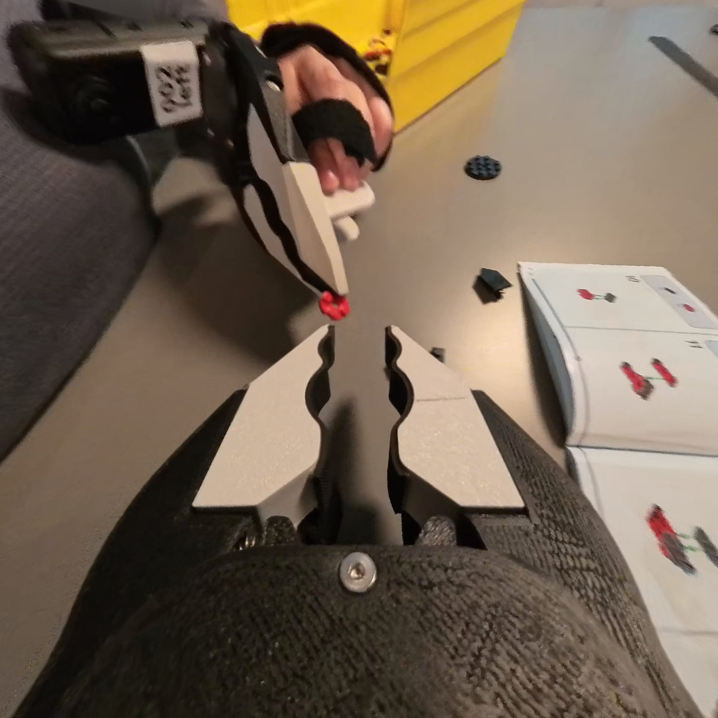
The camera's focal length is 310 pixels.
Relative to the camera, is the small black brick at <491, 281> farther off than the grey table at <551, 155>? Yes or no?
no
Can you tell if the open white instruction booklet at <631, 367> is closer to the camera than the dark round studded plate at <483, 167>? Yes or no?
yes
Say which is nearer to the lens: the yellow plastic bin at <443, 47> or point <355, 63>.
Out of the yellow plastic bin at <443, 47> and point <355, 63>, closest to the camera is point <355, 63>.
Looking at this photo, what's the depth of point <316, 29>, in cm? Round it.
The range from the camera to point <316, 29> is 18 centimetres.
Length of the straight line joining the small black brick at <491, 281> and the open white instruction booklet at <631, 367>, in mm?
The distance from the small black brick at <491, 281> to the open white instruction booklet at <631, 367> is 90 millimetres.
